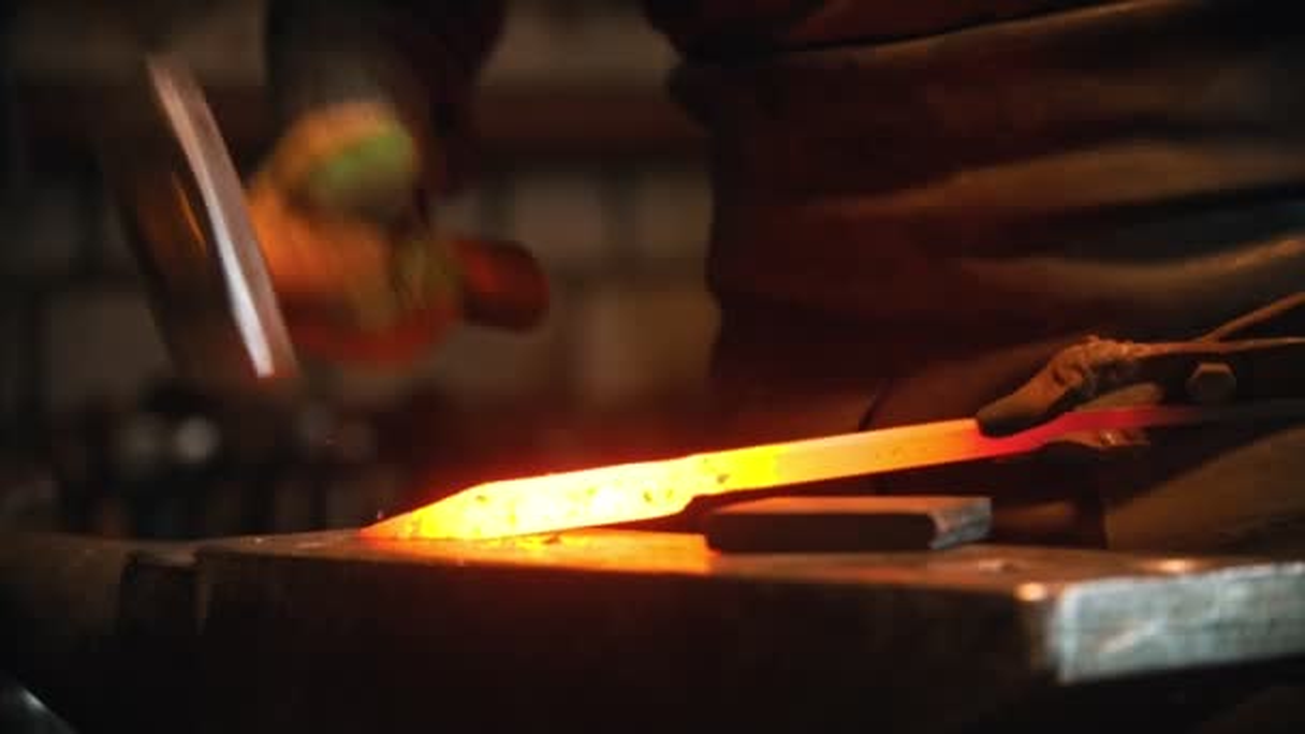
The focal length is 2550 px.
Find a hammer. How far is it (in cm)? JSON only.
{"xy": [230, 258], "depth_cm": 108.4}
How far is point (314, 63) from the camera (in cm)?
125.4
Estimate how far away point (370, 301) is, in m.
1.195
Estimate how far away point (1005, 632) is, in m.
0.851
